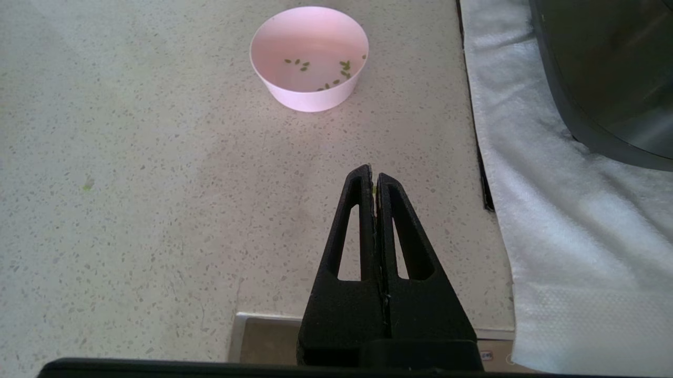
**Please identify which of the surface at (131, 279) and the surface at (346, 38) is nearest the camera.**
surface at (131, 279)

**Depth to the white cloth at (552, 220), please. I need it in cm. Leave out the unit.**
31

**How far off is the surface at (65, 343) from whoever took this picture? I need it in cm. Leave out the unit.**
27

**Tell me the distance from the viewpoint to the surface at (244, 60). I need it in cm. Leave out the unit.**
40

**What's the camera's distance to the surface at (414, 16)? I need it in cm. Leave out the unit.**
44

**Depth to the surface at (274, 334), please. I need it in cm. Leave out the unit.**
28

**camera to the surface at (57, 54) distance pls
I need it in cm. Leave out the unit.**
40

